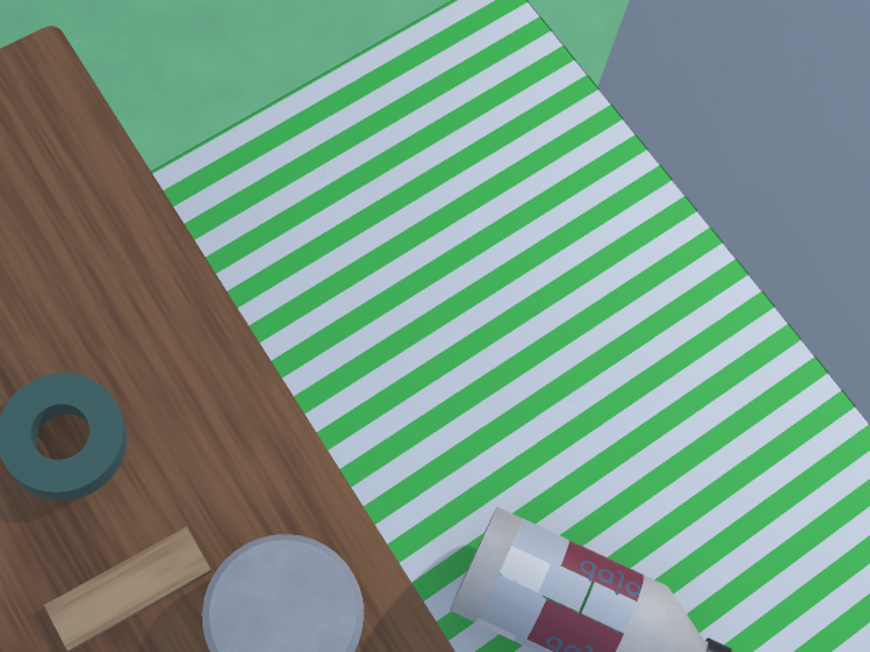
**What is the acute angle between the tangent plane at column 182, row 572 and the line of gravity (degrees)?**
90

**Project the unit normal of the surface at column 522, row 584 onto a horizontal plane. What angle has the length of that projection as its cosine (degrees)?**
74

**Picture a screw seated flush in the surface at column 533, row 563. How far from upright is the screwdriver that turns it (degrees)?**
8

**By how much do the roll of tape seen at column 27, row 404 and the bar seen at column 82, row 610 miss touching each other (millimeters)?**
44

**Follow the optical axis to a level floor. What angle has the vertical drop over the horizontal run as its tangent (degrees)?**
69

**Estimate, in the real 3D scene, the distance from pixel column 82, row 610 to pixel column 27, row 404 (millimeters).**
118

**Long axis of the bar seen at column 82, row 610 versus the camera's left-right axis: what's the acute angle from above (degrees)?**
31

